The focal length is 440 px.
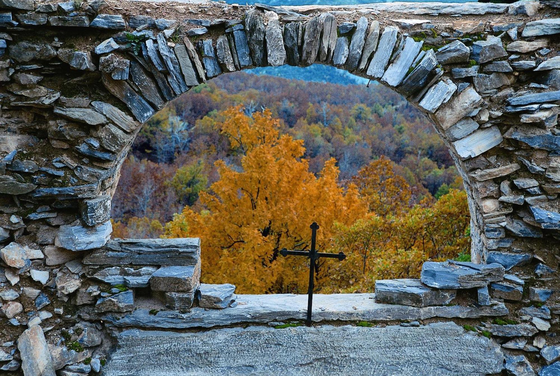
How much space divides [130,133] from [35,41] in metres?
0.96

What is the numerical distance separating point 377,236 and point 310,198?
49.5 inches

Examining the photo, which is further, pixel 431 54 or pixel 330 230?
pixel 330 230

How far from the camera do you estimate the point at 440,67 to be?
3479 mm

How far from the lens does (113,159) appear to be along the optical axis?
354 cm

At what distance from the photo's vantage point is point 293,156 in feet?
27.7

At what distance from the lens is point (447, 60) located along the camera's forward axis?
3512 mm

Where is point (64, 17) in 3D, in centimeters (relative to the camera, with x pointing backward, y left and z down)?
(-328, 162, -128)

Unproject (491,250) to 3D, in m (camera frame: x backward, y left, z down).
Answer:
(-3.79, -1.84, 0.54)

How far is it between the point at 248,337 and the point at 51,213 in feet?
6.36

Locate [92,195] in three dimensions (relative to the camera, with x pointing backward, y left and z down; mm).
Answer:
(-3529, 1516, 57)

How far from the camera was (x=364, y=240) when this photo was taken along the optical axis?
7.21m

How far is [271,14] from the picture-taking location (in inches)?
138

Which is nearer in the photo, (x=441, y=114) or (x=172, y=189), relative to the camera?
(x=441, y=114)

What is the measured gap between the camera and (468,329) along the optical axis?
3803 mm

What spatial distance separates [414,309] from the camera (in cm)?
378

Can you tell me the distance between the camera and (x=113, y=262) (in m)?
3.71

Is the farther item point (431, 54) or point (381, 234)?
point (381, 234)

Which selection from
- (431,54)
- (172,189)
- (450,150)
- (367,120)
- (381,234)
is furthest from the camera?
(367,120)

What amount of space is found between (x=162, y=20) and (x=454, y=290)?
131 inches

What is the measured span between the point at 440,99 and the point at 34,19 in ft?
10.4

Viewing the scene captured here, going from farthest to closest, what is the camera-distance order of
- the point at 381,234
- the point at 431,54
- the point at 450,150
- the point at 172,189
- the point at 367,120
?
the point at 367,120, the point at 172,189, the point at 381,234, the point at 450,150, the point at 431,54

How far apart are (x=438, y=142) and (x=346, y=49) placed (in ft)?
65.6
